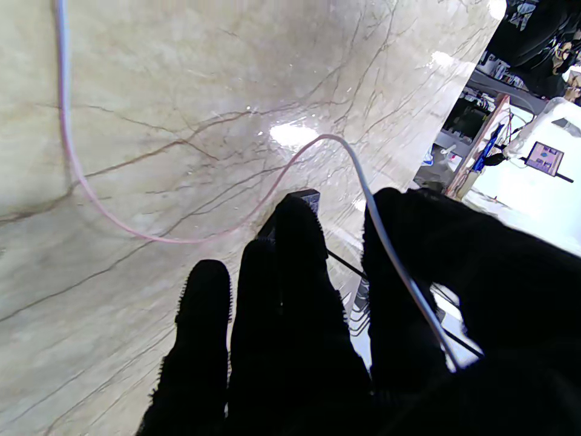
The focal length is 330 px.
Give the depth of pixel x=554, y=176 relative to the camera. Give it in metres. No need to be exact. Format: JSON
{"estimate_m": 2.94}
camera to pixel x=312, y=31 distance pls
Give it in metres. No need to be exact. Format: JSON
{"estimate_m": 0.24}
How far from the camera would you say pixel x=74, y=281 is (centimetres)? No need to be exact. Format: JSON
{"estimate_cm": 20}
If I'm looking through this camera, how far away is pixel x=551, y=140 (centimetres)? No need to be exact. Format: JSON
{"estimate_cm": 287}
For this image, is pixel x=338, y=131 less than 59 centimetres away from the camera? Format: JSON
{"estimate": true}
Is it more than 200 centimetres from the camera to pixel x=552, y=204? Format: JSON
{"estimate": true}
